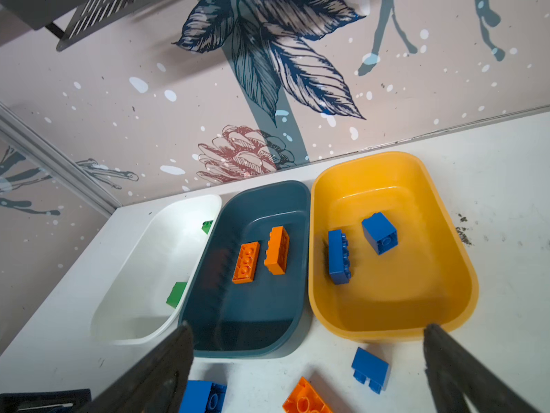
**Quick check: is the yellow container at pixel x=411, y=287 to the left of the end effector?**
no

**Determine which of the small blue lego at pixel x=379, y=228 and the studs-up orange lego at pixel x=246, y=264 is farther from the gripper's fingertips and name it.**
the studs-up orange lego

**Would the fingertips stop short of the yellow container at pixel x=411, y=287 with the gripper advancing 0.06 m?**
yes

